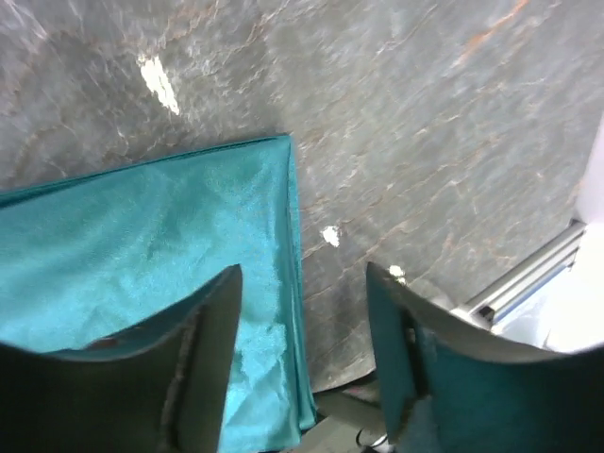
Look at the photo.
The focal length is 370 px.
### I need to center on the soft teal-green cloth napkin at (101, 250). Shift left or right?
Left

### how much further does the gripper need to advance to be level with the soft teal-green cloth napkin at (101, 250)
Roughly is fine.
0.02 metres

